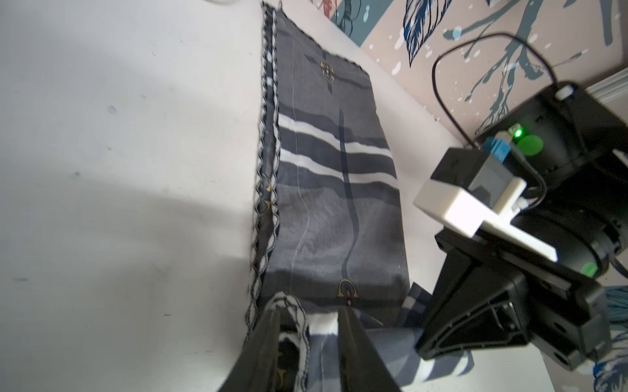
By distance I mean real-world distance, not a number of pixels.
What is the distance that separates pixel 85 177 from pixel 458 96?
771 millimetres

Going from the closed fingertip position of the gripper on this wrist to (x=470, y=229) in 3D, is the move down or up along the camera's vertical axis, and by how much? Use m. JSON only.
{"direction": "up", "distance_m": 0.032}

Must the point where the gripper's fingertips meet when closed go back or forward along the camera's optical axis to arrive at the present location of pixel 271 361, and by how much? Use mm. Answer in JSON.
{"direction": "back", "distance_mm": 25}

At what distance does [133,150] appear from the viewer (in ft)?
0.479

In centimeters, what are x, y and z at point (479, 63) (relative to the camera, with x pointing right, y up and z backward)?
(41.6, 29.7, -53.9)

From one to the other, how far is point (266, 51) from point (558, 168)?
0.943ft

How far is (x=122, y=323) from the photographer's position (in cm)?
11.5

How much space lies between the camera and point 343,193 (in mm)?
247

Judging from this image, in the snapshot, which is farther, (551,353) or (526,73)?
(526,73)

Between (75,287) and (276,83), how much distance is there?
8.94 inches

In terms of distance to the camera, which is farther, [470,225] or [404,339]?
[404,339]

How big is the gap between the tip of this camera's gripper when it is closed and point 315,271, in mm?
97

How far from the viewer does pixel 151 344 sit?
0.119 meters

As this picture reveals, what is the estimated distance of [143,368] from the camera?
11.4 cm

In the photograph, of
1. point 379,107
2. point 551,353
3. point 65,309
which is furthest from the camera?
point 379,107

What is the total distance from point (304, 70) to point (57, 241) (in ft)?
0.909

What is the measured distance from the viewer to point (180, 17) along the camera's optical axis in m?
0.208

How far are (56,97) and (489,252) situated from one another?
29.5cm

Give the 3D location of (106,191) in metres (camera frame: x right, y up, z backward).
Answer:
(-0.121, 0.000, -0.130)

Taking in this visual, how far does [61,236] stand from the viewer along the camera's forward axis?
113 millimetres

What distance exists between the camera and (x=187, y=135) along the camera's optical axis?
17.2cm

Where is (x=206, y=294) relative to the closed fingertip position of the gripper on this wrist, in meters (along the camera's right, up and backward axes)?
(-0.068, -0.012, -0.048)

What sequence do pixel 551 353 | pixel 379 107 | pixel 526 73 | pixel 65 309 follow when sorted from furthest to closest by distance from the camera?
pixel 526 73
pixel 379 107
pixel 551 353
pixel 65 309

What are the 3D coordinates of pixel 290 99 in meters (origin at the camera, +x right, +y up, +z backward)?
(-0.024, 0.101, -0.254)

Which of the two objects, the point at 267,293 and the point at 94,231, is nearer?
the point at 94,231

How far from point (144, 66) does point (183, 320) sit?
0.177m

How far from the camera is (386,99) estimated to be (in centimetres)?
46.6
